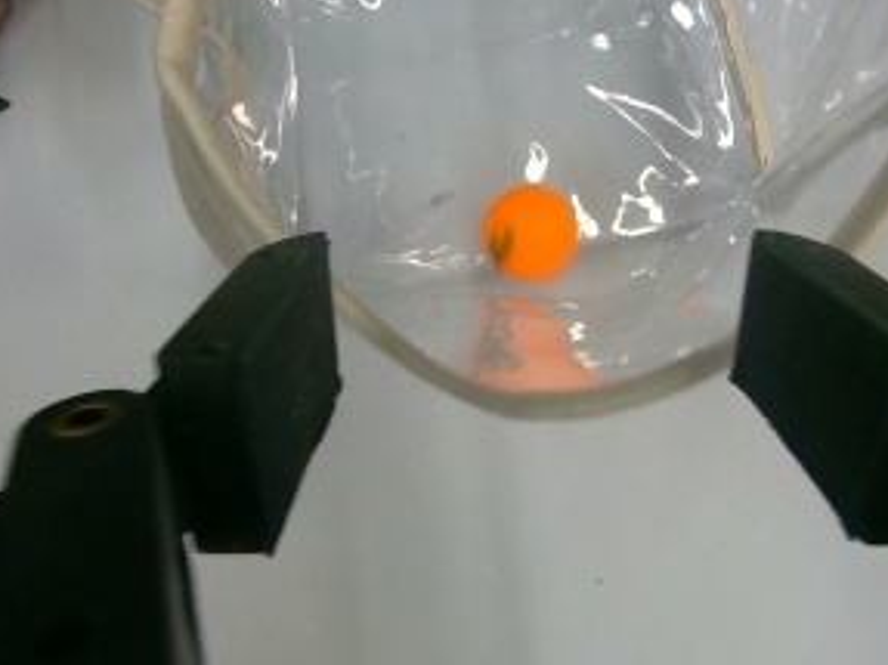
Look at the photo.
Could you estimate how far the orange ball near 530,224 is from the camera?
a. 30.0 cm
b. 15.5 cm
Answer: a. 30.0 cm
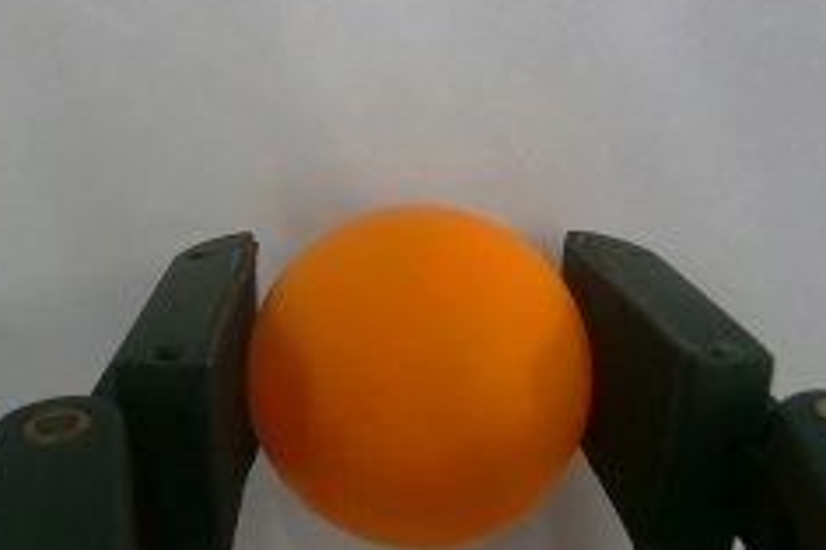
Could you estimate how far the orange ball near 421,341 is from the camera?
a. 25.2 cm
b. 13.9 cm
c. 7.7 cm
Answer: c. 7.7 cm
